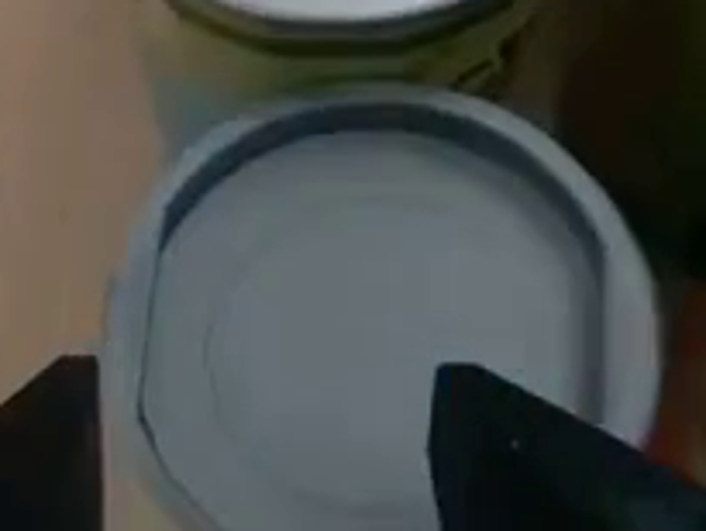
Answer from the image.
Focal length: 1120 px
Looking at this photo, what's the depth of the blue-grey lidded can at 383,339?
~4.3 in
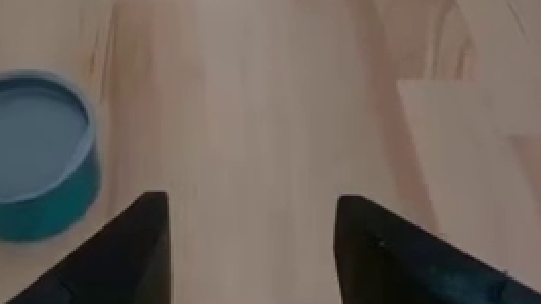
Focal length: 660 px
Looking at this photo, what's the depth of pixel 448,74?
~13.2 in
